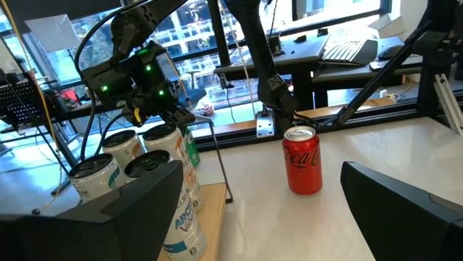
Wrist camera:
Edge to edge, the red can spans 0.06 meters.
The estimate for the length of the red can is 0.13 meters.
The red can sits 0.41 meters from the camera.
